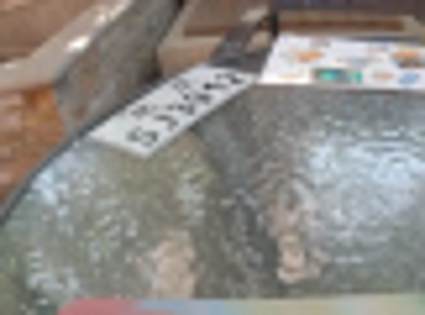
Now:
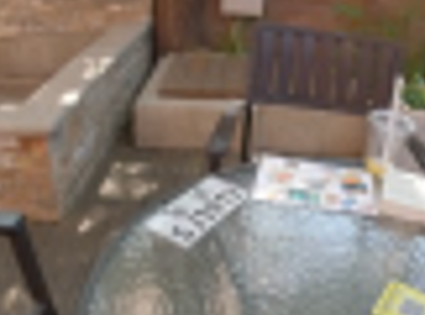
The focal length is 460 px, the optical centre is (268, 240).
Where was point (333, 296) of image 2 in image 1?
[397, 214]
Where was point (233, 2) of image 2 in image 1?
out of view
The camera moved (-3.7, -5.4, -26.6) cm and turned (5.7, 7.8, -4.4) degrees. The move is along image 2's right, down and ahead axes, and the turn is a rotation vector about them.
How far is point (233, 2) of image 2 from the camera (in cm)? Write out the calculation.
Same point in image 1: out of view, so can't triangulate
Depth by eye ≈ 305.1 cm
